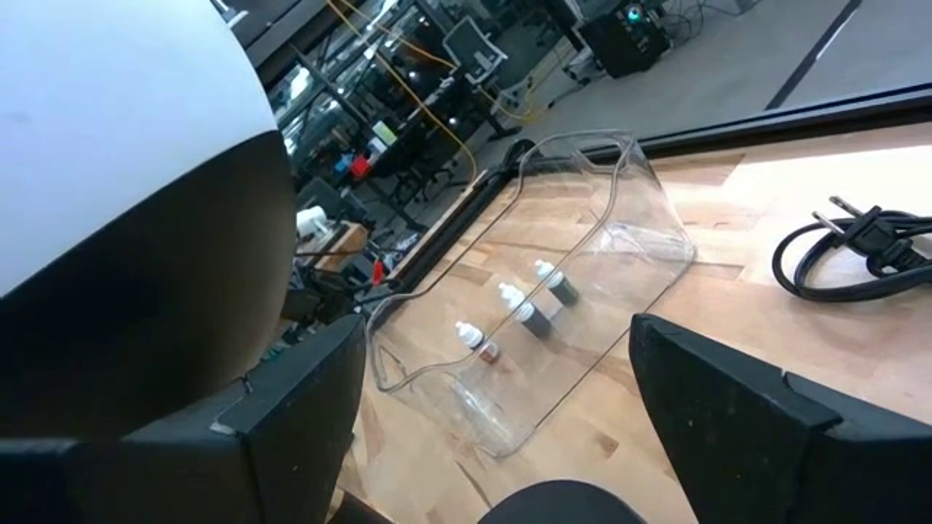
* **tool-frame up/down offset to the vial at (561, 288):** 115 mm down
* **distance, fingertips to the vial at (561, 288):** 317 mm
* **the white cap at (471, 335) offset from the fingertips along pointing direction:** 296 mm
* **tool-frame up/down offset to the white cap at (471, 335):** 167 mm down
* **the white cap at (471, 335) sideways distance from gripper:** 5 mm to the left
